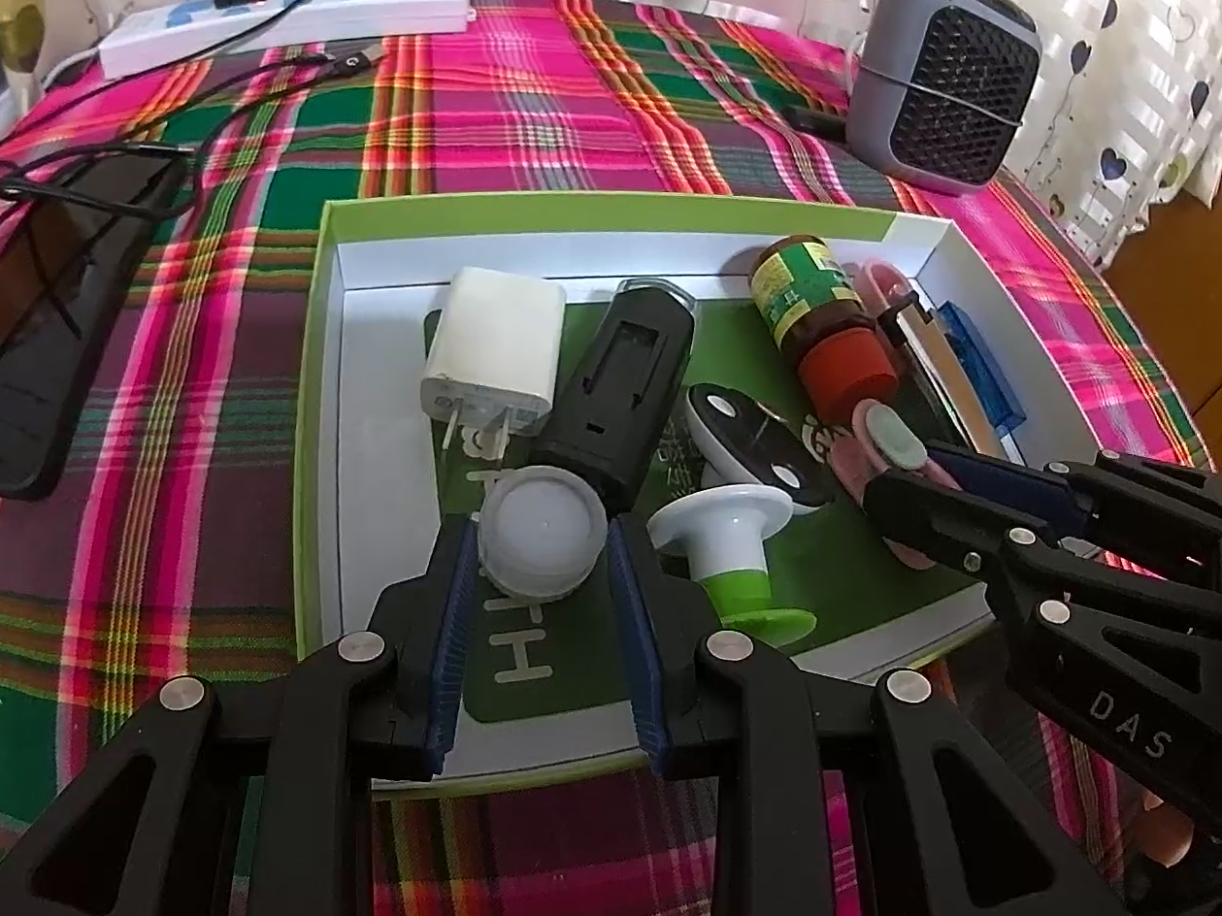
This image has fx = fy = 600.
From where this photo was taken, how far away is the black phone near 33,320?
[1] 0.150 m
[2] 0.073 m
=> [1]
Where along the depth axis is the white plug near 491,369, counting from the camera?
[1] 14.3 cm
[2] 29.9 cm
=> [1]
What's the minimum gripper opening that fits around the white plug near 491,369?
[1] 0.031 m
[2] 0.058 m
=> [1]
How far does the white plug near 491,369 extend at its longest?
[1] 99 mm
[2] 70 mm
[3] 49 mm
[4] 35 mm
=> [3]
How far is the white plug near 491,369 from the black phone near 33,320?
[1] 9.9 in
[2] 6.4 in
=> [2]
